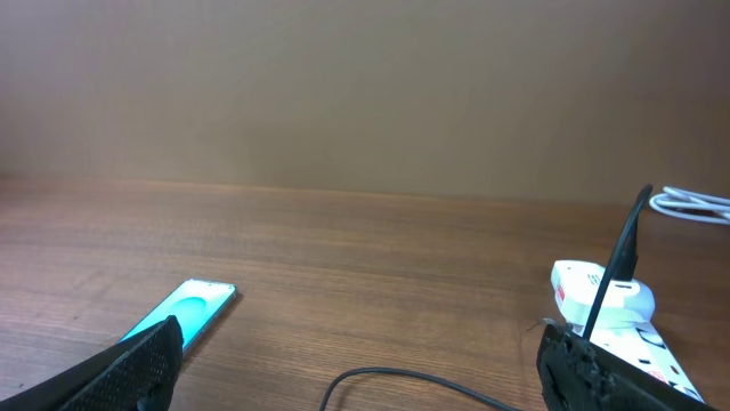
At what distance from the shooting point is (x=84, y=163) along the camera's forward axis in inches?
29.69

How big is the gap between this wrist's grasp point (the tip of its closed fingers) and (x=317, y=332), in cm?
27.4

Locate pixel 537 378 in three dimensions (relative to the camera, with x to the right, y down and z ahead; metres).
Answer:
(0.144, 0.142, 0.299)

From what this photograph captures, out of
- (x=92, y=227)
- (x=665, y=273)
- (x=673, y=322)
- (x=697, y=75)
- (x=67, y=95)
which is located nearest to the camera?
(x=673, y=322)

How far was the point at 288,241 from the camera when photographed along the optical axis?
50.9cm

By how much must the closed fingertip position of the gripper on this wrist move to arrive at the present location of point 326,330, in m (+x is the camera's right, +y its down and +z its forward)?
(-0.033, 0.086, 0.259)

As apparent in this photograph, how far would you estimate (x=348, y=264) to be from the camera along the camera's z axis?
1.488 feet

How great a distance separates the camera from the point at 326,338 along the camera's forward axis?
1.131 feet

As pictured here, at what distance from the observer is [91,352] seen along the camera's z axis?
0.336 metres

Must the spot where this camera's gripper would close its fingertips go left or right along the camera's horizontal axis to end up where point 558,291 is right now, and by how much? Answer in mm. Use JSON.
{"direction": "right", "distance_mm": 184}

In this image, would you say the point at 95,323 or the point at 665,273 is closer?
the point at 95,323

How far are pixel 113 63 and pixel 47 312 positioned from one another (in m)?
0.457

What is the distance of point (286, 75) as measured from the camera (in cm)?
59.7

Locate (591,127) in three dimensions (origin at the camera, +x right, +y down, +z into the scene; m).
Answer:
(0.341, -0.114, 0.545)

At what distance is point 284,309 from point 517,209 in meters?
0.392

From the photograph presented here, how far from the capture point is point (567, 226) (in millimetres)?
526

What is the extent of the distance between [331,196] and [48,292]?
39.4cm

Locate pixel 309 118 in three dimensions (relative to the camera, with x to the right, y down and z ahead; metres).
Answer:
(-0.087, -0.144, 0.620)

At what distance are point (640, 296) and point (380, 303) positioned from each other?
0.229 metres

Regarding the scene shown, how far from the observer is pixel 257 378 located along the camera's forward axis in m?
0.306

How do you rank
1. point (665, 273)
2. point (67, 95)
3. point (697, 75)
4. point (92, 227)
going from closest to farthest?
point (665, 273) < point (697, 75) < point (92, 227) < point (67, 95)

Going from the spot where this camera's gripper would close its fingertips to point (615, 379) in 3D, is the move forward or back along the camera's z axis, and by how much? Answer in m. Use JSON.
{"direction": "back", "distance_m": 0.027}

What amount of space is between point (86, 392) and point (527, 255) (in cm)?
47.5

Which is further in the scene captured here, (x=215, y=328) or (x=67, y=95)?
(x=67, y=95)

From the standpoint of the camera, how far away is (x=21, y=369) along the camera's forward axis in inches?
12.62

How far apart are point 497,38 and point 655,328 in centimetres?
39.9

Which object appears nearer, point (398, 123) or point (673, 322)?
point (673, 322)
